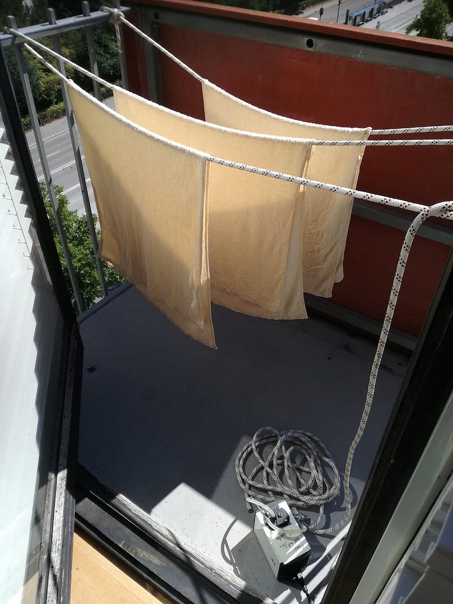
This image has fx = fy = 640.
camera-to-metal post at (x=45, y=166) distance: 1.94 m
the folded towel over rope at (x=151, y=212) depth value: 1.77 m
the point at (x=119, y=455) depth: 1.95 m
the point at (x=363, y=299) camera depth: 2.16 m
